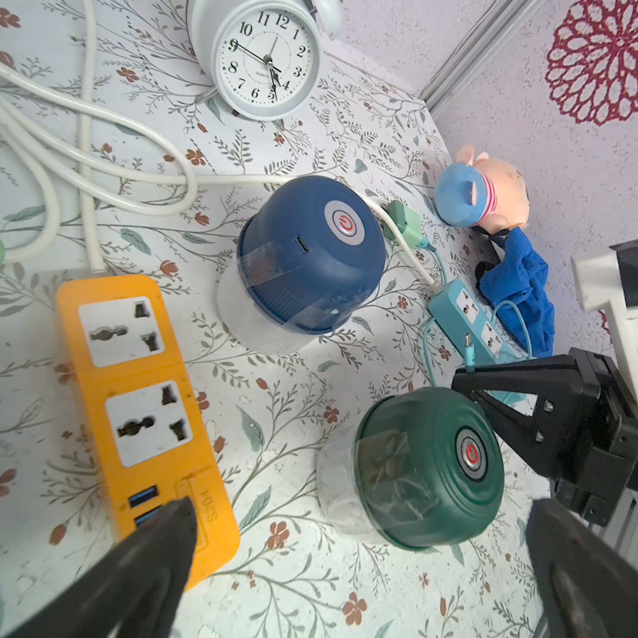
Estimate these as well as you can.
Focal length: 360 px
> Tell me how long the dark green grinder at (411, 472) is, end to end. Round it. Spell it out.
five inches
> From the camera's point of view, is the orange plastic power strip at (159, 466) or the blue power strip at (456, 311) farther away?
the blue power strip
